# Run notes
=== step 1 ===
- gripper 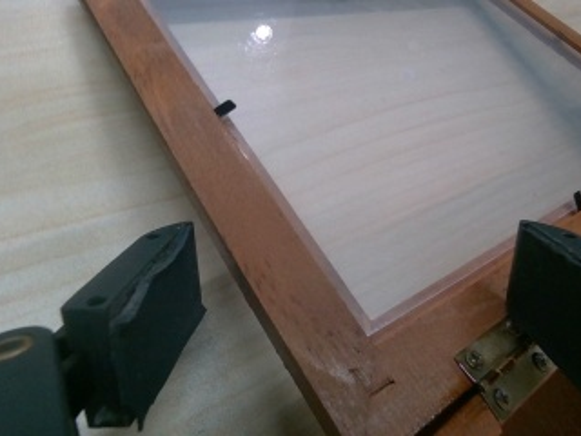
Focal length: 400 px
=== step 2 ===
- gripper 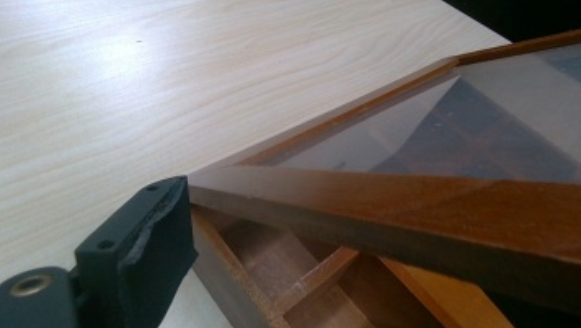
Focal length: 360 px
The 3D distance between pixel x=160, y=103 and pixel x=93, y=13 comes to 138 millimetres.
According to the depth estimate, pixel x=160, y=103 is 280 millimetres from the camera.
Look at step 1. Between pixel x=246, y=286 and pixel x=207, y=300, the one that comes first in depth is pixel x=246, y=286.
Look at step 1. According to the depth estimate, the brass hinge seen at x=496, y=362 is 76 millimetres from the camera.
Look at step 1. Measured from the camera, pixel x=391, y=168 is 175 millimetres away.
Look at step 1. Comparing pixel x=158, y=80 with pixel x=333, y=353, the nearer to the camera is pixel x=333, y=353.
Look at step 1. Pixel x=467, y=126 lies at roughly 206 millimetres from the camera.
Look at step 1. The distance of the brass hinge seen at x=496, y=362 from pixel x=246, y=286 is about 53 millimetres.
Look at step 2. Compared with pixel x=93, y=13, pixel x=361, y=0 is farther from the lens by 161 millimetres.
